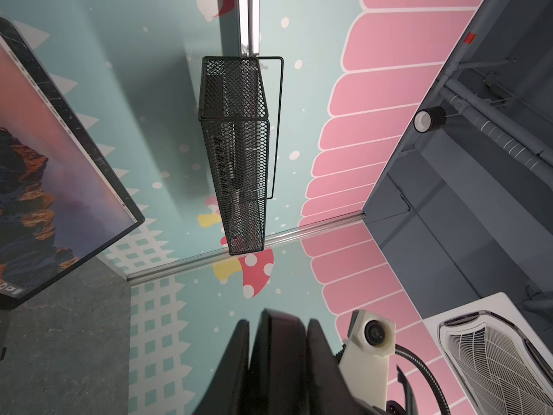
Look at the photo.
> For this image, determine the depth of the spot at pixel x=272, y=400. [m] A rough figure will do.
0.06
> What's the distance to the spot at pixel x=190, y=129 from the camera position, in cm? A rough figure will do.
47
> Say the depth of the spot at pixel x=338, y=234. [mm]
1005
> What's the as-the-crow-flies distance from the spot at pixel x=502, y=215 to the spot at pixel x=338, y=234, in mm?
1747
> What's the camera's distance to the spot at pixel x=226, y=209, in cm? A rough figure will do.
42
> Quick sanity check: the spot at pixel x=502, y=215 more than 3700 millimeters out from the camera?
no
